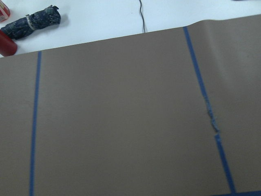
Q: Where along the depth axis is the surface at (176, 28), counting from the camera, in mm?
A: Roughly 489 mm from the viewpoint.
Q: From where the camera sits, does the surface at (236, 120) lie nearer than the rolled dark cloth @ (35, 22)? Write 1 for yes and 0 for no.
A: 1
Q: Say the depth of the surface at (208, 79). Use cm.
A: Roughly 42.5 cm from the viewpoint.
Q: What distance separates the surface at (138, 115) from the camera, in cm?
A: The camera is 41.9 cm from the surface at (138, 115).
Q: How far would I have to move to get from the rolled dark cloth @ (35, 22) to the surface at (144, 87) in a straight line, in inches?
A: It's about 19.6 in.
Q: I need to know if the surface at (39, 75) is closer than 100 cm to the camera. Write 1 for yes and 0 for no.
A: 1
